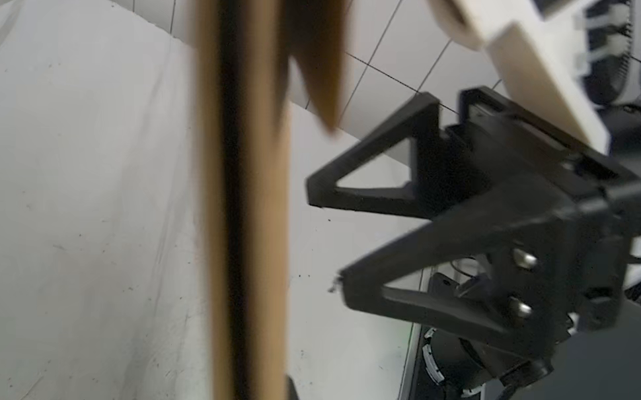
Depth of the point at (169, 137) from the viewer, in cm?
Roughly 56 centimetres
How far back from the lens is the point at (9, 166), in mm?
Roughly 445 millimetres
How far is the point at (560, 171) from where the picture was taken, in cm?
Roughly 17 centimetres
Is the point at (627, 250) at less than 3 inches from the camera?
No
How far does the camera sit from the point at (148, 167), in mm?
Roughly 518 millimetres
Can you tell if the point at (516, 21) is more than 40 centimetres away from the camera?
No
